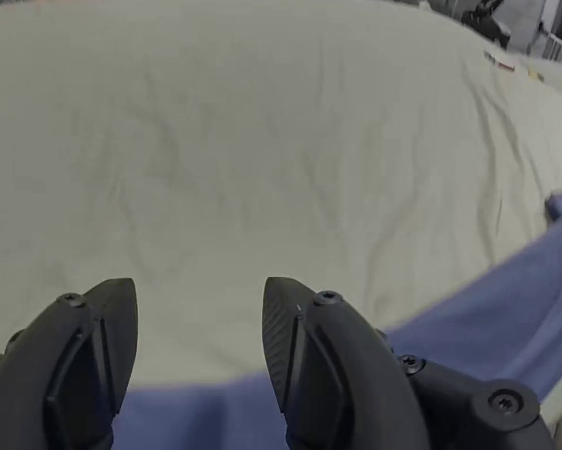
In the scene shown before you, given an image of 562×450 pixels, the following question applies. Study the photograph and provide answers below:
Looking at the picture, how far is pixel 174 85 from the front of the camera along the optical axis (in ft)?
1.225

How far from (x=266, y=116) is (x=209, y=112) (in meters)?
0.068

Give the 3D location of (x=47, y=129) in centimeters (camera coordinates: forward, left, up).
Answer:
(27.8, 25.2, 9.4)

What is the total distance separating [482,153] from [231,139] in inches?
14.07

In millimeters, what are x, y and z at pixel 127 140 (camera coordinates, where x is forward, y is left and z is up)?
(297, 156, 83)

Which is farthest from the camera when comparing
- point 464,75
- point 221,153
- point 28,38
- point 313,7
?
point 313,7

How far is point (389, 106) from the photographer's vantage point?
1.430 ft

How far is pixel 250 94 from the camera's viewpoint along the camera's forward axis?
39.1 centimetres

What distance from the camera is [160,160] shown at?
29.5 cm

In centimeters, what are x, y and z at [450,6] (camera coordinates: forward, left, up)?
(427.2, -314.9, 333.2)

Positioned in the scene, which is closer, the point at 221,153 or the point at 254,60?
the point at 221,153

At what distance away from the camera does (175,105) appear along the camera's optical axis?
13.67 inches

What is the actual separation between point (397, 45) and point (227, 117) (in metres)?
0.517

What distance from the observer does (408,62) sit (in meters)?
0.569

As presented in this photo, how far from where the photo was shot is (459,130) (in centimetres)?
43.7

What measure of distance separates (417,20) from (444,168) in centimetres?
80.5

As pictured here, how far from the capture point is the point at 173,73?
0.396m

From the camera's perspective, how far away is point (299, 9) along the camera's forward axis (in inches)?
28.03

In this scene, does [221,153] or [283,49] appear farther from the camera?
[283,49]

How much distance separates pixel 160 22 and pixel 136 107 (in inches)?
13.62

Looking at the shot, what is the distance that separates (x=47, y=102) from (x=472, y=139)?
591 mm

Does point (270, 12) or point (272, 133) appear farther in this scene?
point (270, 12)

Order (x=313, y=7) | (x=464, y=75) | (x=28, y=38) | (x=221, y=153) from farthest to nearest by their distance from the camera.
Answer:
(x=313, y=7) > (x=464, y=75) > (x=28, y=38) > (x=221, y=153)
